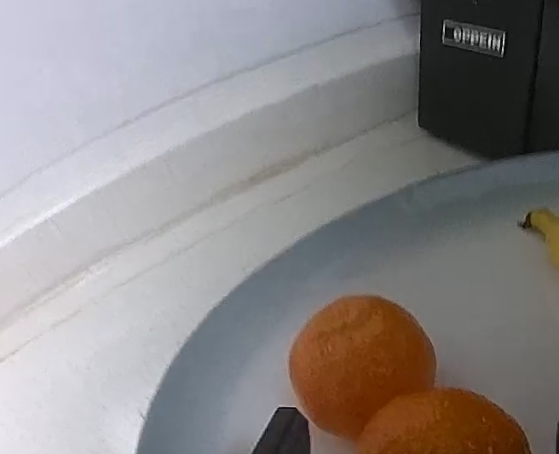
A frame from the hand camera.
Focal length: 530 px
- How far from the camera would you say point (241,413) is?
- It's roughly 17.5 centimeters from the lens.
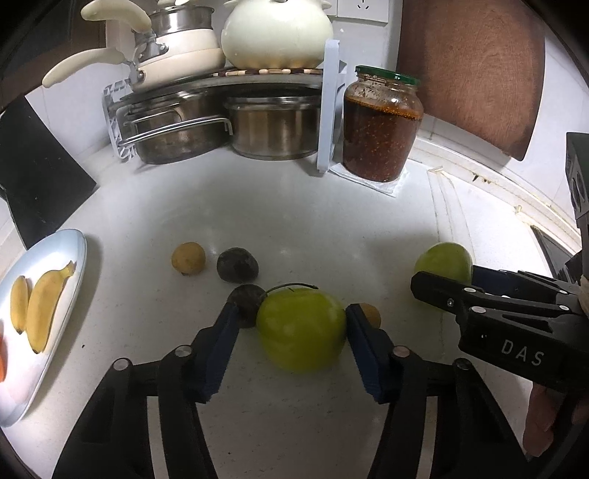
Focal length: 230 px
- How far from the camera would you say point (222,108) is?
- It's roughly 28.3 centimeters from the lens.
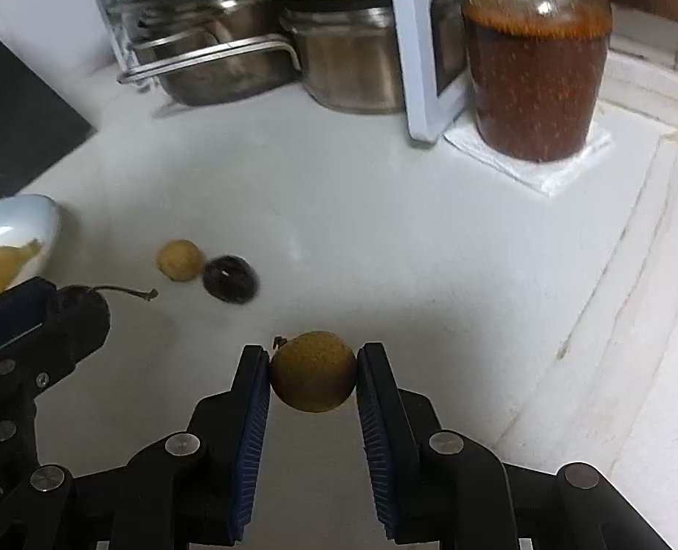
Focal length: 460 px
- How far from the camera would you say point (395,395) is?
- It's roughly 9.6 centimeters from the lens.
